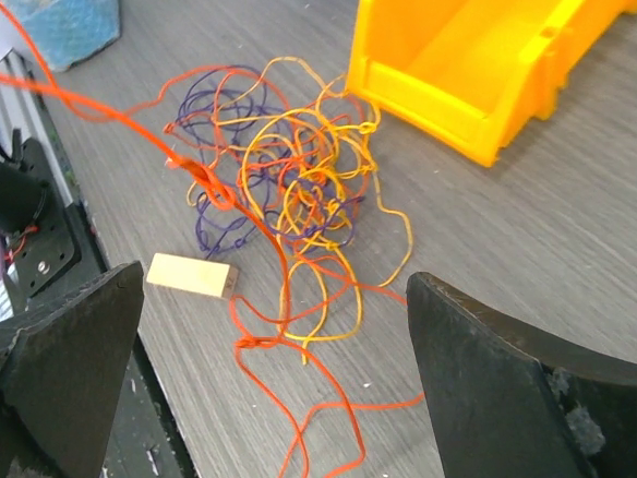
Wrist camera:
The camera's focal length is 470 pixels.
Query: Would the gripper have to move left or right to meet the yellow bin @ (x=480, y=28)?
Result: right
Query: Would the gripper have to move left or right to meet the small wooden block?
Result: left
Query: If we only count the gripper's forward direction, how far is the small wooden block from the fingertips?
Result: roughly 11.4 cm
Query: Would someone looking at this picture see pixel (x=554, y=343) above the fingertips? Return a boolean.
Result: false
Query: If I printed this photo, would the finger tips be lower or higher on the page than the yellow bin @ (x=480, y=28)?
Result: lower
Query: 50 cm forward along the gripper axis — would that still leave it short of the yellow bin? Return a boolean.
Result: false
